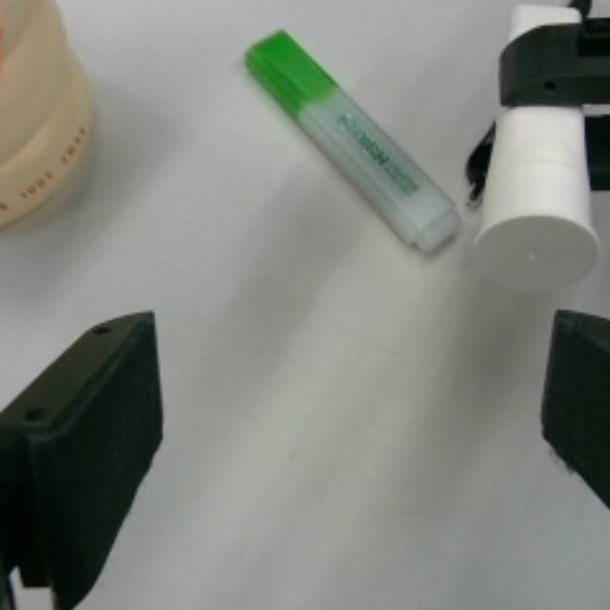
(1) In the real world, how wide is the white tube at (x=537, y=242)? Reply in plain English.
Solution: 0.026m, roughly.
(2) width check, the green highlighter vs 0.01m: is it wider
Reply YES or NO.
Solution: YES
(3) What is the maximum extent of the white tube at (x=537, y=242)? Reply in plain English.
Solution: Best guess, 0.052m.
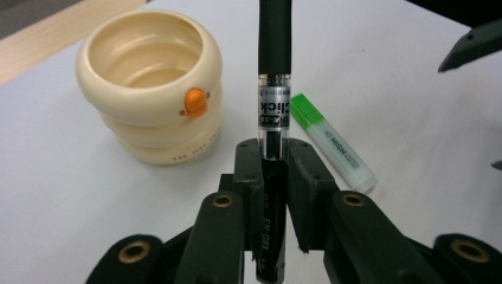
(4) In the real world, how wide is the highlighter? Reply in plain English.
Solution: 0.024m, roughly.
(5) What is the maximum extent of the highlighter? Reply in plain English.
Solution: Best guess, 0.120m.
